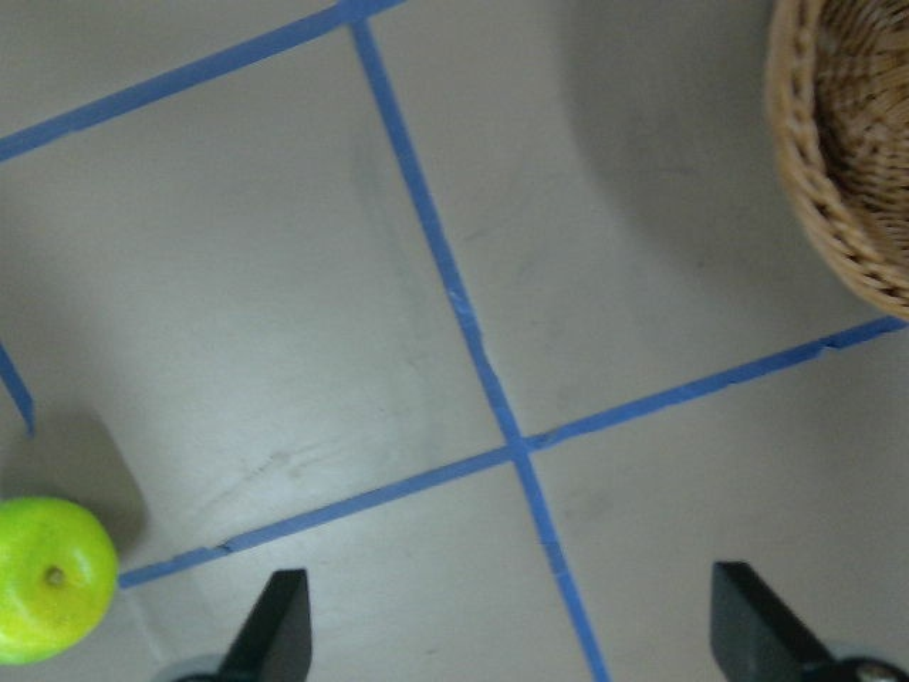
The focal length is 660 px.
The in-plane displacement between the gripper axis and the basket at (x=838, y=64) amounts to 6.5 in right and 6.7 in up.
Centering the tool tip on the green apple calls for a sideways translation of 8.3 in left.
For the fingertips to be even with the green apple, the arm must advance 6.3 in.
The z-distance from the camera to the basket is 12.0 in.
